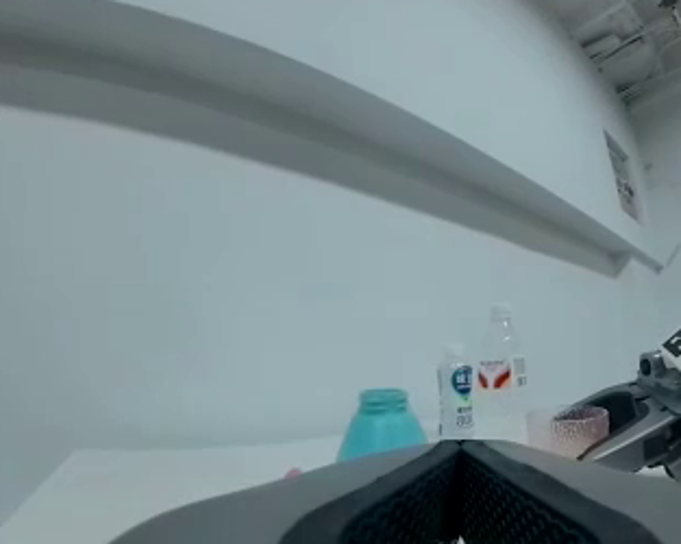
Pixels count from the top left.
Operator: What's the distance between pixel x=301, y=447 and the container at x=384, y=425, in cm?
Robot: Approximately 47.0 centimeters.
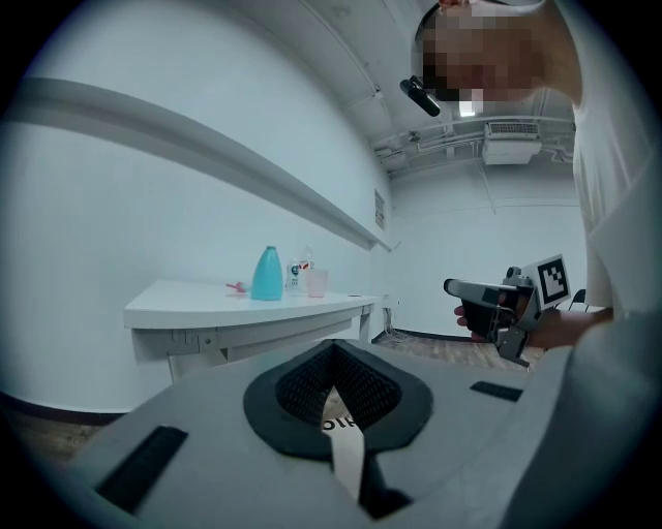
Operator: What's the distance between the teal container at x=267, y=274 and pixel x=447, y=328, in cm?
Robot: Approximately 285.1 centimeters.
